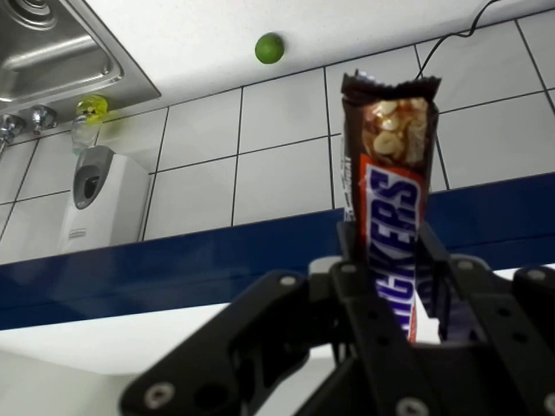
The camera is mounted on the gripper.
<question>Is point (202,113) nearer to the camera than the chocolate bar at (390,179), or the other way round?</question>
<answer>the chocolate bar at (390,179)</answer>
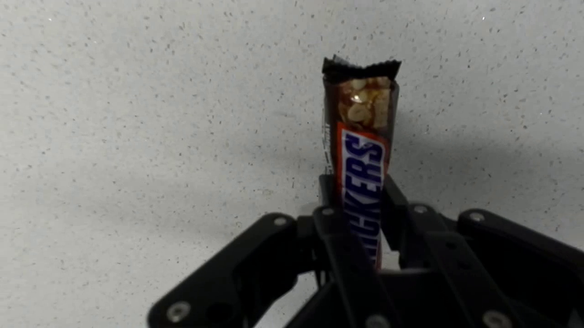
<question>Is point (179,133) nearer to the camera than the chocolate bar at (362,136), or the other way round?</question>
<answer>the chocolate bar at (362,136)</answer>
